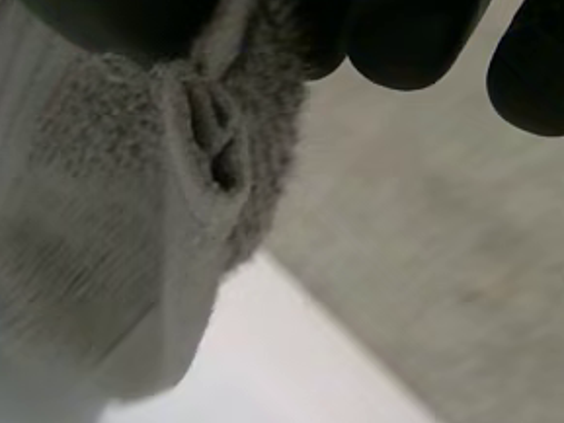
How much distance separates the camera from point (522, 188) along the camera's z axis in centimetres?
63.4

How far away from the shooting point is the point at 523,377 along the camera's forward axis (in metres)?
0.67

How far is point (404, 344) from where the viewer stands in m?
0.70

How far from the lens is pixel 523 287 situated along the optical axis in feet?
2.13

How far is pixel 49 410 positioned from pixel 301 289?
33.8 cm

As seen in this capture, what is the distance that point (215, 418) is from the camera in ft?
1.65

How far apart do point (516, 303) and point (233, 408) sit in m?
0.27

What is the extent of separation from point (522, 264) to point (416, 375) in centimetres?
14.1

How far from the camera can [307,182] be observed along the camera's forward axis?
703 mm

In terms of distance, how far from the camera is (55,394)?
0.43 metres

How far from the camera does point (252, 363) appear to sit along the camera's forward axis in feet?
1.89

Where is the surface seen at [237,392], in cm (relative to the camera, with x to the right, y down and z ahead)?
(-3.0, 12.2, 53.6)

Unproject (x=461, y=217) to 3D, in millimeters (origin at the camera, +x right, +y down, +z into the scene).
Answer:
(154, 4, 658)

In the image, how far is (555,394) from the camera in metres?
0.66

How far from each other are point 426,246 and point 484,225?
55 mm

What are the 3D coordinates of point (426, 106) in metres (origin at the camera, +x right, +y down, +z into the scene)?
(0.123, -0.090, 0.650)
